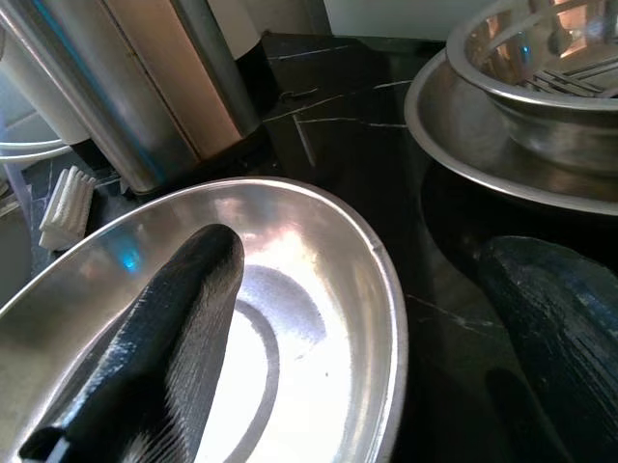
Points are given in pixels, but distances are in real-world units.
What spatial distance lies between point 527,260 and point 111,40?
24.3 centimetres

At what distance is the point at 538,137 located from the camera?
0.15 meters

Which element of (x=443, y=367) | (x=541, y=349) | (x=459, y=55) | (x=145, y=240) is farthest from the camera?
(x=145, y=240)

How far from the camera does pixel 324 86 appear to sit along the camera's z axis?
0.33 meters

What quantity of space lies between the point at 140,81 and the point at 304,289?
0.561 feet

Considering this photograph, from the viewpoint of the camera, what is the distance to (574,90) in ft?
0.59

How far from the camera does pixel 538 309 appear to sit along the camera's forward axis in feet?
0.24

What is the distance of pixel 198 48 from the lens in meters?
0.24

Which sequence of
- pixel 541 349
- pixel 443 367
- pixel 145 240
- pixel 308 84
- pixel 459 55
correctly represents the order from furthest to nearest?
pixel 308 84, pixel 145 240, pixel 459 55, pixel 443 367, pixel 541 349

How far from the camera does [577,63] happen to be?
185 mm

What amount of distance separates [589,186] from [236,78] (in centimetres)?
21.4

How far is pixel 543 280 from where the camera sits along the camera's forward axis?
73 mm

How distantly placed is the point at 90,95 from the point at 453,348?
246 millimetres

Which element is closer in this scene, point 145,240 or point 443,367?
point 443,367

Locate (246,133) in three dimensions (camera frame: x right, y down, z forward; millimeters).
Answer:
(-49, -71, 278)

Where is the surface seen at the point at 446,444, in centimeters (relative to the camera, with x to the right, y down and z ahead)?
(3.9, 6.2, 11.3)

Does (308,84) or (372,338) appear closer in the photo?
(372,338)

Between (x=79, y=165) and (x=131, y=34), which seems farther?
(x=79, y=165)

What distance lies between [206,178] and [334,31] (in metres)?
0.34

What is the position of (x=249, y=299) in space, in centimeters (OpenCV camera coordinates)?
(-2.9, 3.1, 17.6)

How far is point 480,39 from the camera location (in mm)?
176

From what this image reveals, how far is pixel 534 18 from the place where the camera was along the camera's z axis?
17.9 centimetres

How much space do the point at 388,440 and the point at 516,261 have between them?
4.8 centimetres
